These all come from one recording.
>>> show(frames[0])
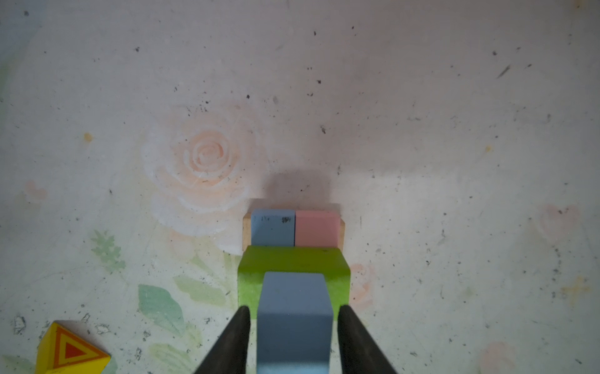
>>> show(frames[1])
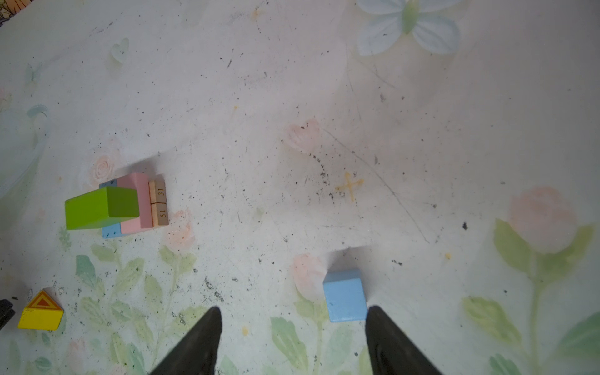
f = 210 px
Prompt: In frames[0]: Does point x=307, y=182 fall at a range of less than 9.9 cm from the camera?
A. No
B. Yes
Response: A. No

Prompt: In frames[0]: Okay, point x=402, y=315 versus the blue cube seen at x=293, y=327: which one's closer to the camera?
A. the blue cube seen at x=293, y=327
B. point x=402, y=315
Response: A. the blue cube seen at x=293, y=327

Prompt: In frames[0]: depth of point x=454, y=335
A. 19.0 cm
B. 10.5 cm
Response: A. 19.0 cm

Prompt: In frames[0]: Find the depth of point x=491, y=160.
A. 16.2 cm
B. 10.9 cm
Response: A. 16.2 cm

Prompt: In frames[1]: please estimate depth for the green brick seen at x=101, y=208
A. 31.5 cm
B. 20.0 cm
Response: B. 20.0 cm

